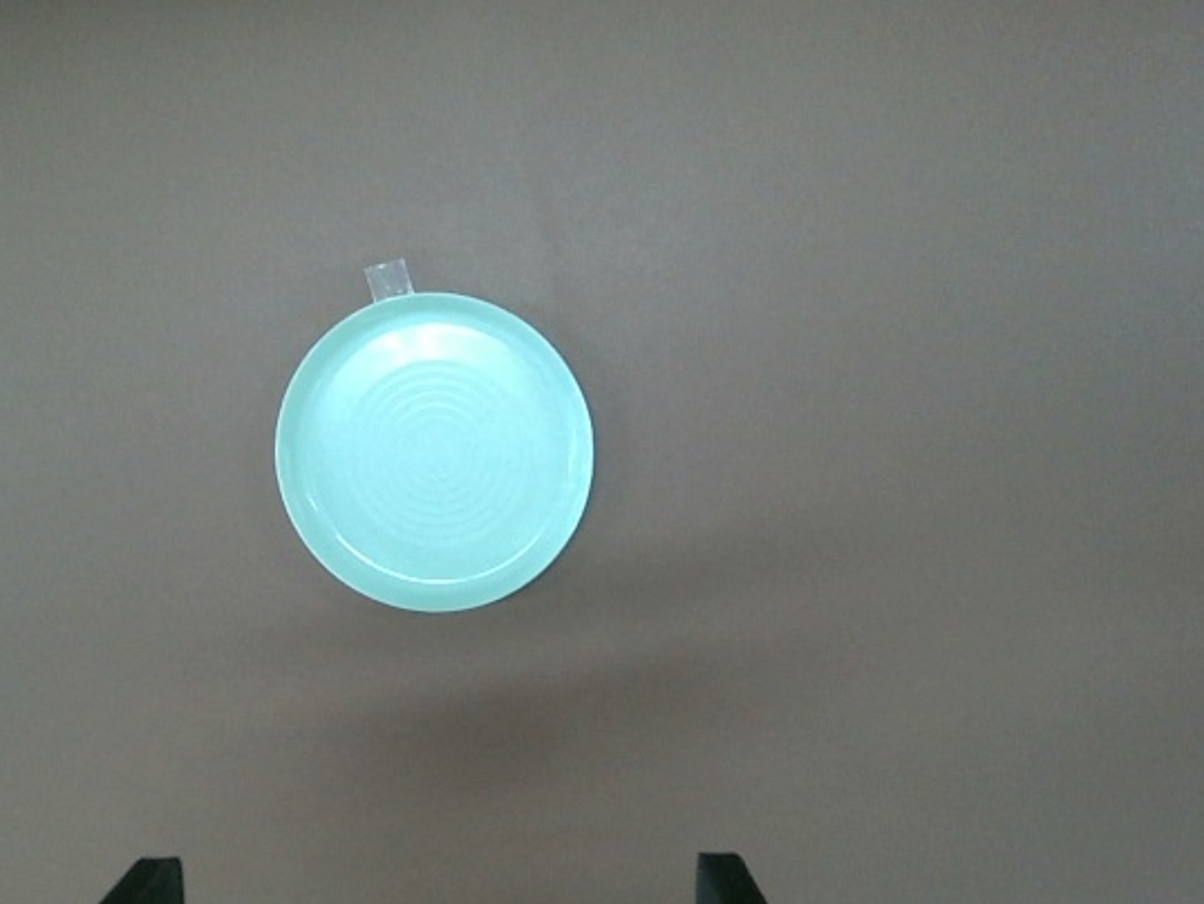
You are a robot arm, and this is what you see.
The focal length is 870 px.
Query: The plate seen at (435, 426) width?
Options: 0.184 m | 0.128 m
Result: 0.184 m
